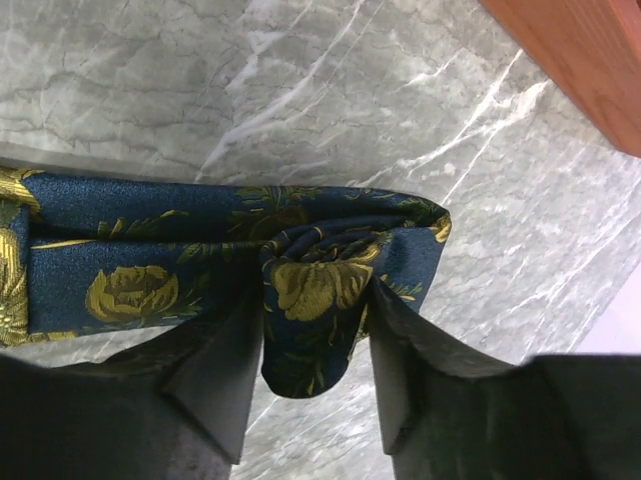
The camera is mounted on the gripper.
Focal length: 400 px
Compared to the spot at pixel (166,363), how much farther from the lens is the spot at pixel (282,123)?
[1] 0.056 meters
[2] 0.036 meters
[1]
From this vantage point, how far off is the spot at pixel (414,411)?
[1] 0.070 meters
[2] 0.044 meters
[1]
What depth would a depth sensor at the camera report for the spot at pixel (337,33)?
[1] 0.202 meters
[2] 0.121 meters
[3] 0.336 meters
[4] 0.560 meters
[2]
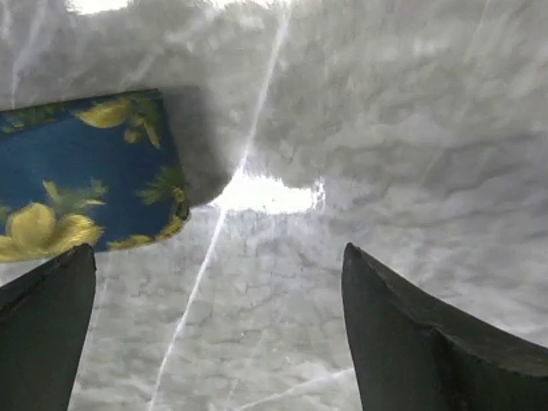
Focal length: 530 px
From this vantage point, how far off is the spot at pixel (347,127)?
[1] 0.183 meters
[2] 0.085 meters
[1]
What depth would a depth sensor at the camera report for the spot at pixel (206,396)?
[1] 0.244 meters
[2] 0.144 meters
[1]
